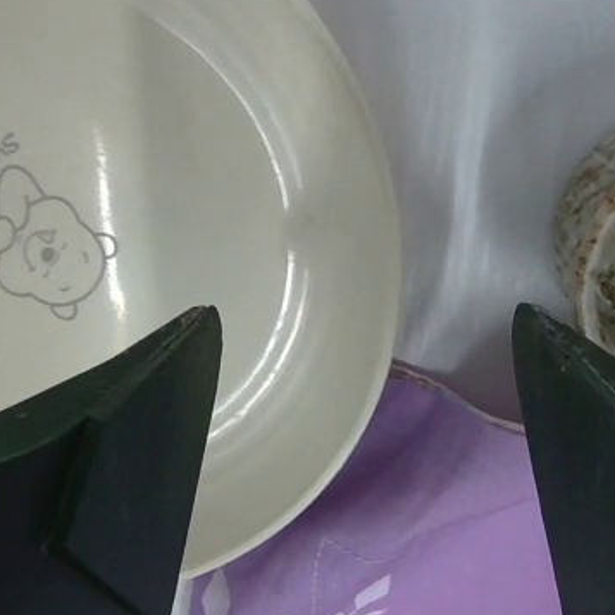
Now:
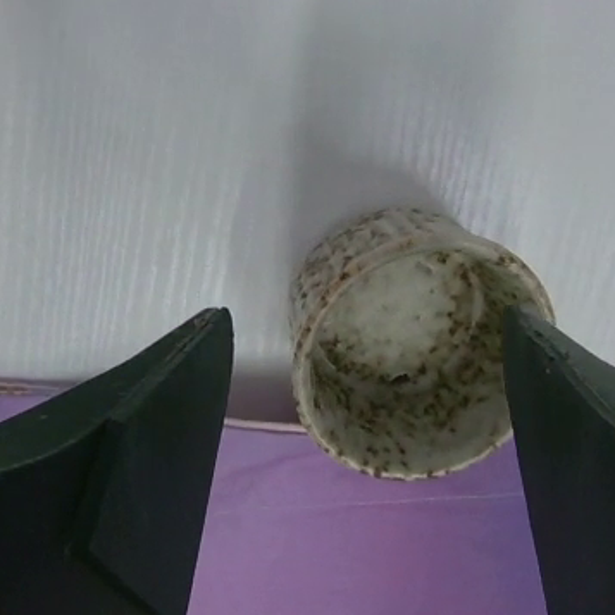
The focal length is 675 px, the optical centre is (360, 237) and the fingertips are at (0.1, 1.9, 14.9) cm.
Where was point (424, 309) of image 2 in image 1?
out of view
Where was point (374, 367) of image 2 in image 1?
out of view
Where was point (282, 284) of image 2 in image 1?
[543, 209]
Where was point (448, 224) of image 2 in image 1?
out of view
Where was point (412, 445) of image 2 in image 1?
out of view
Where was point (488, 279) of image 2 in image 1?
out of view
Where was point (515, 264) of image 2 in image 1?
out of view
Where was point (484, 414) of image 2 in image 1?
out of view
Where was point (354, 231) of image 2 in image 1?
out of view
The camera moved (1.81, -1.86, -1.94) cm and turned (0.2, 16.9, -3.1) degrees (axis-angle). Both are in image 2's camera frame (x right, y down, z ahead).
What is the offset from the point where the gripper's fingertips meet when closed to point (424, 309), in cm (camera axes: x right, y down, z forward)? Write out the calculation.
Same point in image 1: out of view, so can't triangulate
Estimated depth ≈ 20.5 cm
Right of the camera = (x − centre x) × depth ÷ focal length = (424 − 360) × 20.5 ÷ 675 = 1.9 cm
Down from the camera = (y − centre y) × depth ÷ focal length = (309 − 237) × 20.5 ÷ 675 = 2.2 cm
Offset = (right, down, depth) − fingertips = (1.9, 2.2, 20.5) − (0.1, 1.9, 14.9) = (1.8, 0.3, 5.6) cm
Between the fingers? no
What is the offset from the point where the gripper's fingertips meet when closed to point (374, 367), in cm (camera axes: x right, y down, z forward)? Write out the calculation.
Same point in image 1: out of view, so can't triangulate
Estimated depth ≈ 20.6 cm
Right of the camera = (x − centre x) × depth ÷ focal length = (374 − 360) × 20.6 ÷ 675 = 0.4 cm
Down from the camera = (y − centre y) × depth ÷ focal length = (367 − 237) × 20.6 ÷ 675 = 4.0 cm
Offset = (right, down, depth) − fingertips = (0.4, 4.0, 20.6) − (0.1, 1.9, 14.9) = (0.3, 2.1, 5.7) cm
Between the fingers? no
